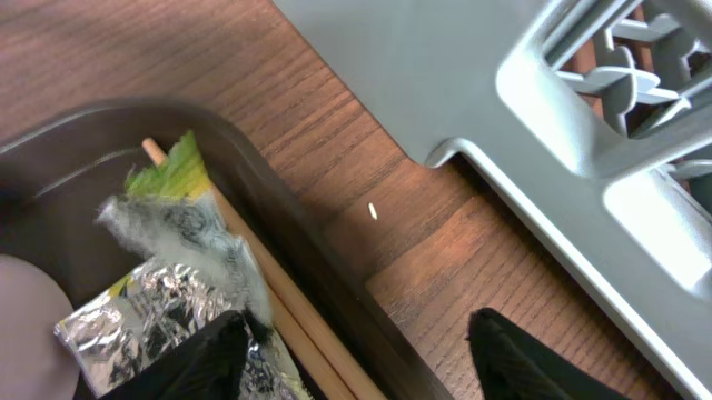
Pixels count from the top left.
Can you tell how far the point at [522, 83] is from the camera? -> ~9.4cm
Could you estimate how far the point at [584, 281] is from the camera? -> ~11.3cm
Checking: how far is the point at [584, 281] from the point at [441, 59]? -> ~8.2cm
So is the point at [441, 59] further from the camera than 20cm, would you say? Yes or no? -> no
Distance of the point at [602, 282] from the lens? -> ~10.7cm
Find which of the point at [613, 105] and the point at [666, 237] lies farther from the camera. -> the point at [613, 105]
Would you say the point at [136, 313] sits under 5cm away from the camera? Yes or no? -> no
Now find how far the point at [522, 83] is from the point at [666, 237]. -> ~5.1cm
